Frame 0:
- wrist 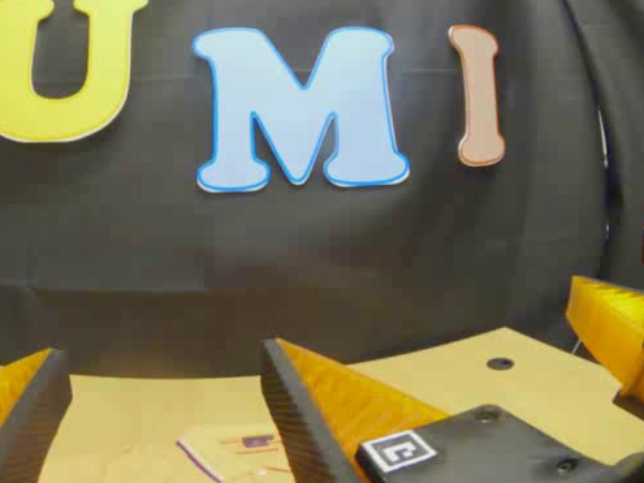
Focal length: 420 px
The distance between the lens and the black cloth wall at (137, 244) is 26.3 in.
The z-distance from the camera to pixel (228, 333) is 29.3 in.
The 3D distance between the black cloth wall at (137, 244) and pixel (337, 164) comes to 15.4 in.
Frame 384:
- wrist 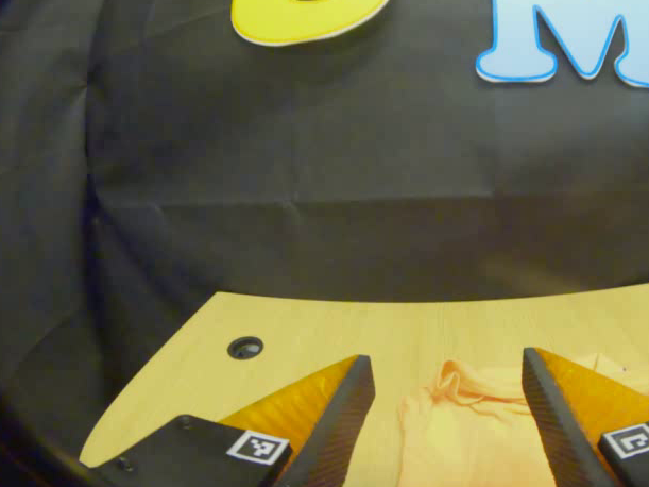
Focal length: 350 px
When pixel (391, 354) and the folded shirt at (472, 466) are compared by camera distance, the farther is pixel (391, 354).
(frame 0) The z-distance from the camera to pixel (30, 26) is 20.8 in.
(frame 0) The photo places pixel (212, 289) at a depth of 28.4 in.
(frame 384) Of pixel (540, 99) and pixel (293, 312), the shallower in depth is pixel (540, 99).
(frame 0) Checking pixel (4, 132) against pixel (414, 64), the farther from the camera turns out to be pixel (414, 64).
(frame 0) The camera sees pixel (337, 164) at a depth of 29.5 in.
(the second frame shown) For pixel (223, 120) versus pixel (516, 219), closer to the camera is pixel (516, 219).
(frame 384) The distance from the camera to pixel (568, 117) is 13.6 in.
